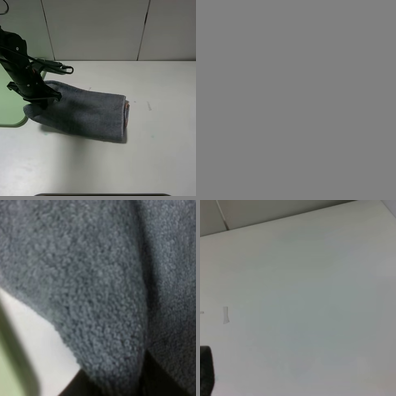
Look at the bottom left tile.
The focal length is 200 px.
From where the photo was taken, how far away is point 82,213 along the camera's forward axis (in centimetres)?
8.2

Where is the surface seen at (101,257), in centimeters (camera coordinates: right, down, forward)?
(0.1, -1.7, 8.2)

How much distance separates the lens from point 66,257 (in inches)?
3.16

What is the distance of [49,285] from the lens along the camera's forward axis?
3.23 inches

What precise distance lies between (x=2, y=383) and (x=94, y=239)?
142 millimetres

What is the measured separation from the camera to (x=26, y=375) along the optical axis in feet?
0.532

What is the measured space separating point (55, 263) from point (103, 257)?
20 millimetres

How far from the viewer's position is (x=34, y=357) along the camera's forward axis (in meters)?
0.158

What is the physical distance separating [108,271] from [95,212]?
0.025 meters

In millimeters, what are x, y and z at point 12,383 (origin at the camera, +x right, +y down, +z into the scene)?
(-66, 66, 163)

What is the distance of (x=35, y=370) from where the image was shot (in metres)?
0.160

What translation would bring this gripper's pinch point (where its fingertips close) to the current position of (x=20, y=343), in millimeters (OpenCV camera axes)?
(-68, -1, 38)

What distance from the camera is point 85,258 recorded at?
8.1 centimetres

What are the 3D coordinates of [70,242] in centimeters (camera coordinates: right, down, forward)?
(-1.1, -2.2, 8.1)

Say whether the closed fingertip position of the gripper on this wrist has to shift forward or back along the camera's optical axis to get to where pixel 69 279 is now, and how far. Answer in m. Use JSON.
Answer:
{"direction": "back", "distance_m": 0.037}

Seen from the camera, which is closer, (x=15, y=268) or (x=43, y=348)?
(x=15, y=268)

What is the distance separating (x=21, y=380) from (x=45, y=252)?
12.2 cm

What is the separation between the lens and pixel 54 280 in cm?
8.1

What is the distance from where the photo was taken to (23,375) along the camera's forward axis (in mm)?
162

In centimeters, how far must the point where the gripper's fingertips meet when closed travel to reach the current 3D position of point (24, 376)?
8.4

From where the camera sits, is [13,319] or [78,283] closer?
[78,283]

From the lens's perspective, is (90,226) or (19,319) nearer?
(90,226)
